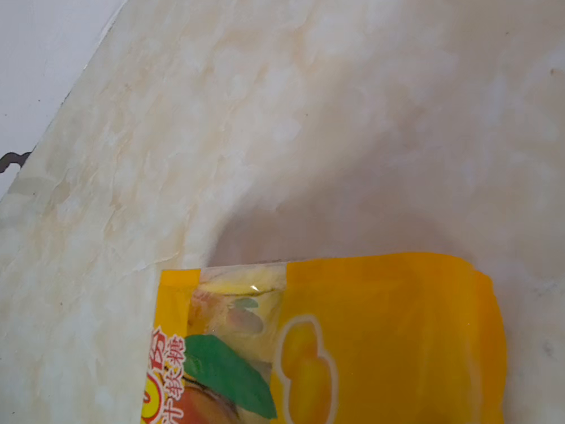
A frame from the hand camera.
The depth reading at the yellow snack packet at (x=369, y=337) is 10.7 cm.
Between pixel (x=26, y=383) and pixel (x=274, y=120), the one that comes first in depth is pixel (x=274, y=120).
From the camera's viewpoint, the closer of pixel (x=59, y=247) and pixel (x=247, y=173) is pixel (x=247, y=173).
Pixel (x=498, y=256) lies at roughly 15.0 cm from the camera.
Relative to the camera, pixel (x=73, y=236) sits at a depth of 36.7 cm.
